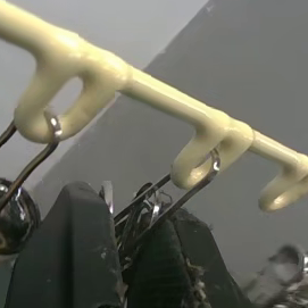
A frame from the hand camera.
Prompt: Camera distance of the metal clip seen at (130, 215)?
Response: 9 centimeters

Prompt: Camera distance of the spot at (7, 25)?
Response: 7 centimeters

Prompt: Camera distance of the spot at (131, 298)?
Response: 8 centimeters

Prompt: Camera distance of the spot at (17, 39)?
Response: 7 centimeters

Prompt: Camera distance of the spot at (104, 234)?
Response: 7 centimeters

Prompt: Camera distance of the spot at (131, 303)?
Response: 8 centimeters

